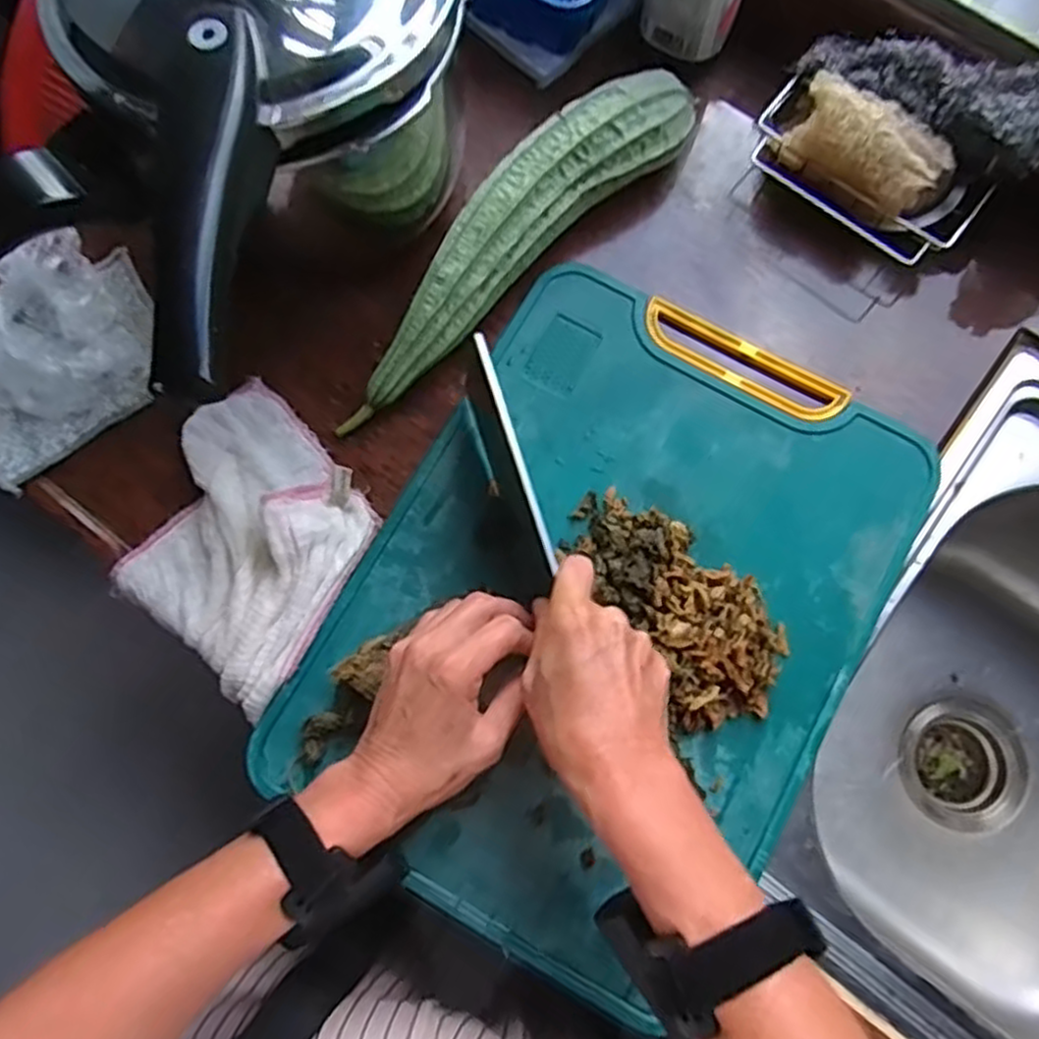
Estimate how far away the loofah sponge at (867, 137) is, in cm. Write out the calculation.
Endpoints: (806, 86), (950, 184)
Physical size ≈ 11.4 cm
Size in the image = sqrt((950 - 806)^2 + (184 - 86)^2) = 174 px
Focal length ≈ 750 px
Distance = focal length * physical size / size in the image = 750 * 11.4 / 174 = 49.1 cm
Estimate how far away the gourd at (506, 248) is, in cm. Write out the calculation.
Endpoints: (335, 433), (697, 118)
Physical size ≈ 31.5 cm
Size in the image = sqrt((697 - 335)^2 + (433 - 118)^2) = 480 px
Distance = focal length * physical size / size in the image = 750 * 31.5 / 480 = 49.2 cm
